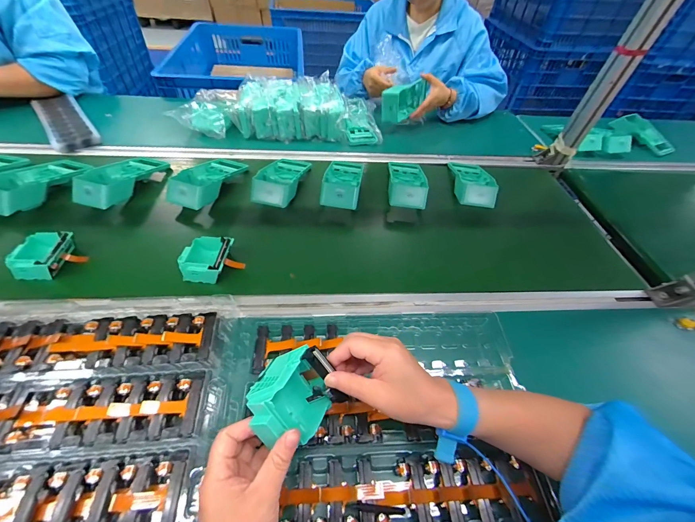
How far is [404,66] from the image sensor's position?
1017mm

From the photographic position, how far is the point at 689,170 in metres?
0.944

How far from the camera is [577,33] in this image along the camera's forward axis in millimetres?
1679

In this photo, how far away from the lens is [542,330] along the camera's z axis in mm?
527

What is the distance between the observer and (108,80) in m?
1.641

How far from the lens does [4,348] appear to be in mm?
369

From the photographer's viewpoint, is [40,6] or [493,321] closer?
[493,321]

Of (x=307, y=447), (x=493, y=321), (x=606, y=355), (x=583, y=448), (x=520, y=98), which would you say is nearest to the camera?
(x=583, y=448)

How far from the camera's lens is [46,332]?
15.05 inches

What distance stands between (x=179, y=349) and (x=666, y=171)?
1.418 meters

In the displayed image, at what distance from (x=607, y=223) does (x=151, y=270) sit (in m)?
1.088

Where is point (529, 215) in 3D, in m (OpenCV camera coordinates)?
(0.450, -0.114, 0.725)

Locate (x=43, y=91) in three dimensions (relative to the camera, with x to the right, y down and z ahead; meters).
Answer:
(-0.879, -0.490, 0.849)

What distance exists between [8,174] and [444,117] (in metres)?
1.126

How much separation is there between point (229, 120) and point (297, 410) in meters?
0.758

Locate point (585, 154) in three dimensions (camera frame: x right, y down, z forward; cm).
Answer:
(82.5, -37.0, 101.6)

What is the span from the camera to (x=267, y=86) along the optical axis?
842 mm

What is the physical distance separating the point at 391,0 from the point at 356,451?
128.4 cm

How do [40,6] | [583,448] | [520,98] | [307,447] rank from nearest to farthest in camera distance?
[583,448] → [307,447] → [40,6] → [520,98]

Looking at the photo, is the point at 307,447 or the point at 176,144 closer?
the point at 307,447

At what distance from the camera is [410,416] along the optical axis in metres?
0.277

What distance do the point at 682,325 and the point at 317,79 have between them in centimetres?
100.0

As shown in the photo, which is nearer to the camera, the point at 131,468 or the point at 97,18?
the point at 131,468
